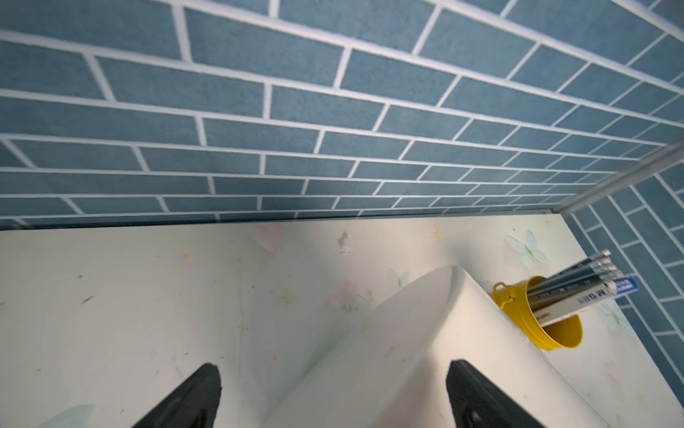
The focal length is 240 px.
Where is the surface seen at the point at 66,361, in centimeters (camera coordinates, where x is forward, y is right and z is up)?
(25.4, -28.6, -13.1)

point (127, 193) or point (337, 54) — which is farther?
point (127, 193)

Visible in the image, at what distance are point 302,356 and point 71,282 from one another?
11.44 inches

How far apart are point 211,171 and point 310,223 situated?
17.2 cm

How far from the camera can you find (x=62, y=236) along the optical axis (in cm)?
30.2

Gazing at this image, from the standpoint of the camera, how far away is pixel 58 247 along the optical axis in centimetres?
29.6

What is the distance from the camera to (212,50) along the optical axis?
0.184m

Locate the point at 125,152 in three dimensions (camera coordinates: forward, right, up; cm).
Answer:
(24.5, -21.3, 7.4)

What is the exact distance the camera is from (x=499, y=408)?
66 mm

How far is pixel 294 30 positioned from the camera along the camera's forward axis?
7.23 inches

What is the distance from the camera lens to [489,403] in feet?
0.222

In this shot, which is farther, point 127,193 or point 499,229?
point 499,229

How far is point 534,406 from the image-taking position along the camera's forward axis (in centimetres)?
11.7

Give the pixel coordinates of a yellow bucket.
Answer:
(548,331)

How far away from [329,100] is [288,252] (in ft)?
0.708

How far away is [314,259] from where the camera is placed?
15.06 inches

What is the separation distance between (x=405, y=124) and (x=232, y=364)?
34.6 cm

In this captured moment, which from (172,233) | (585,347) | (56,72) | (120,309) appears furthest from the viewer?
(585,347)
